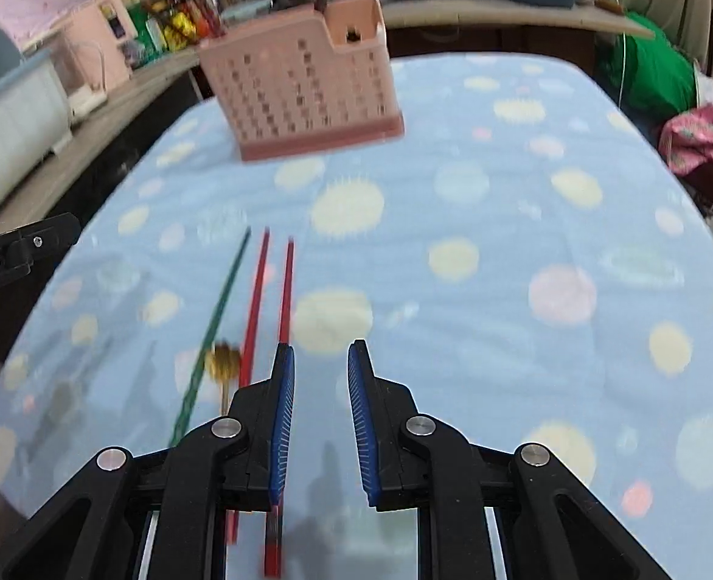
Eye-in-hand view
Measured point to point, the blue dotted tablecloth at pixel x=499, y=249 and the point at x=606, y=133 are 8.9 inches apart.
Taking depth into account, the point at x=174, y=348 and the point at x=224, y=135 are 13.3 inches apart.
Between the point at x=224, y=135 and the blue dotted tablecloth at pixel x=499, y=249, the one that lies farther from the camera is the point at x=224, y=135.
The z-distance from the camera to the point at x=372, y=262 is 10.6 inches.
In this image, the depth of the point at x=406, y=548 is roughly 6.0 inches.
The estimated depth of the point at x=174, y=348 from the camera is 10.0 inches.
